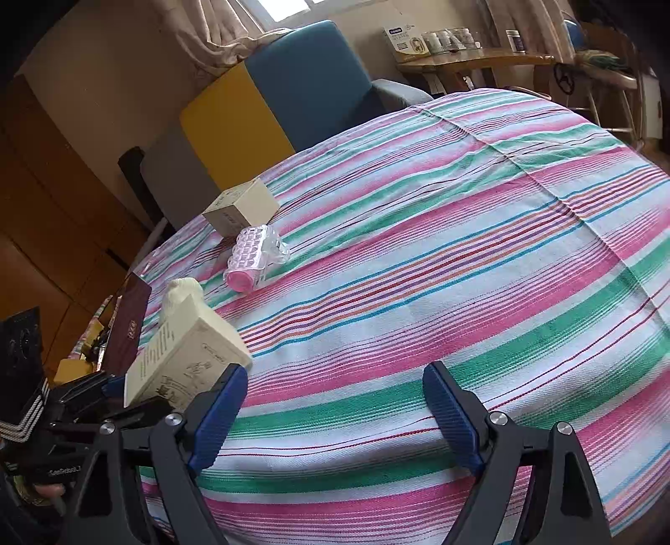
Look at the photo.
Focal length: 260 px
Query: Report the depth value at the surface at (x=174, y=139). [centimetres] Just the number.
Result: 80.8
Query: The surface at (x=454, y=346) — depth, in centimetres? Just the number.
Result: 11.3
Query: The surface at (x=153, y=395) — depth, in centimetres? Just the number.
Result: 13.3
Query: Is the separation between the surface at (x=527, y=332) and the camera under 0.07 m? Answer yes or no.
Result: no
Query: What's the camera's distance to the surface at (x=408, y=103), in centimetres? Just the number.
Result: 41.9
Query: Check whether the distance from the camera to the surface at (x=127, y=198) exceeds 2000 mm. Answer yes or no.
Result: no
